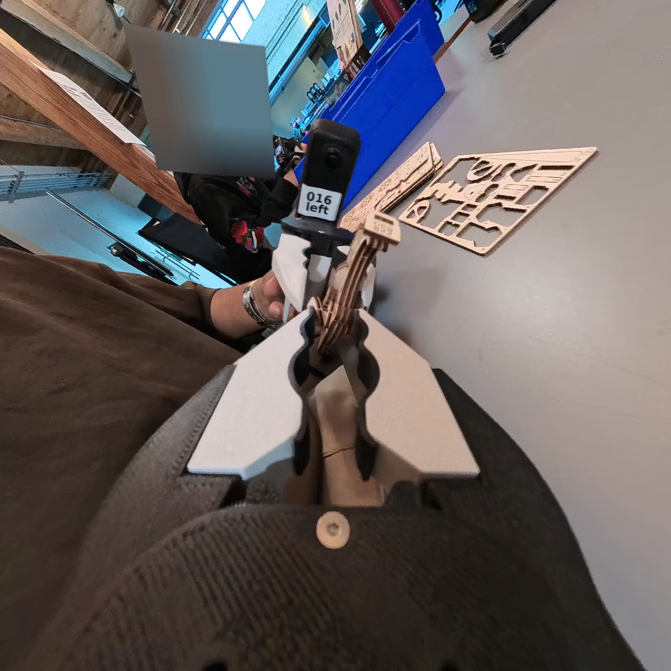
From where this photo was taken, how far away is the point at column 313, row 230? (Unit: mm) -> I'd estimate 250 mm.
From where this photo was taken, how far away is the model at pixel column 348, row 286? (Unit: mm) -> I'd estimate 148 mm.
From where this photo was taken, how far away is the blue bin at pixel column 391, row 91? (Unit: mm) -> I'd estimate 463 mm.
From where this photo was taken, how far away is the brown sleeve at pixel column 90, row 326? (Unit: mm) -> I'd estimate 277 mm.
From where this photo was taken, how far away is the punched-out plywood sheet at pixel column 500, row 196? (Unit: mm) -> I'd estimate 226 mm.
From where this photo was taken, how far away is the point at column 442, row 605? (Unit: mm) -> I'd estimate 42 mm.
